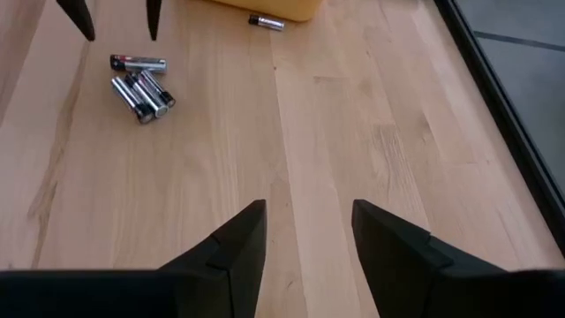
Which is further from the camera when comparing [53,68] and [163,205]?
[53,68]

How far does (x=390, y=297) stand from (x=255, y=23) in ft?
1.141

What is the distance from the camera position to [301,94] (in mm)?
320

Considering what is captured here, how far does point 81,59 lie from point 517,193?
19.49 inches

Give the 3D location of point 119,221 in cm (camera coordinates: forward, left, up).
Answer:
(21.9, 12.6, -4.6)

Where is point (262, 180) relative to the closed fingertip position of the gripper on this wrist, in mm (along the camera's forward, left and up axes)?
(154, 30, 1)

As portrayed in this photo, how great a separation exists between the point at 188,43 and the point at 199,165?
0.148 metres

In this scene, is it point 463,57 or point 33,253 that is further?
point 463,57

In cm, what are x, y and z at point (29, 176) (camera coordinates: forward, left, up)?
(21.7, 19.4, -1.1)

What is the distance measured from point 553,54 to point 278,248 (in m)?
3.261

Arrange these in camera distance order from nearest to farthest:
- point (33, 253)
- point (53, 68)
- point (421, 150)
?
point (33, 253), point (53, 68), point (421, 150)

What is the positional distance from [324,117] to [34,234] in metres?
0.269

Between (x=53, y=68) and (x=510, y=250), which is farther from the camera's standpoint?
(x=510, y=250)

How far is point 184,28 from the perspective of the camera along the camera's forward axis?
321 millimetres

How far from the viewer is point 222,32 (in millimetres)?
333

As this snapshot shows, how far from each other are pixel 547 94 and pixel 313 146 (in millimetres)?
2674

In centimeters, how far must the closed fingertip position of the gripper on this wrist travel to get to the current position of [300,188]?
16.0

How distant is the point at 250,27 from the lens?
0.348 meters

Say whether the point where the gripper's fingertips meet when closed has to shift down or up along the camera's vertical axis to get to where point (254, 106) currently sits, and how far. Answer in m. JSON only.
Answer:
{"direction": "up", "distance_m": 0.076}

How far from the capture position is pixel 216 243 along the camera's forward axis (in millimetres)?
70

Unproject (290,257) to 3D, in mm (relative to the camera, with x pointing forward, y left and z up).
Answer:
(239, -6, -80)

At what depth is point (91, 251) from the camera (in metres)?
0.206

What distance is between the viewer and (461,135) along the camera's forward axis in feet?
1.170

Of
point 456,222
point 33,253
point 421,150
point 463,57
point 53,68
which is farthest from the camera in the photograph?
point 463,57

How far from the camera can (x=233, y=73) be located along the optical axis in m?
0.310

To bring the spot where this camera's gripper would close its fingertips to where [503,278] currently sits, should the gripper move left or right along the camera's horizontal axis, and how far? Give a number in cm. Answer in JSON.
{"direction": "right", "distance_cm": 2.2}

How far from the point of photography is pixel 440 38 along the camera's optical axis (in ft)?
1.456
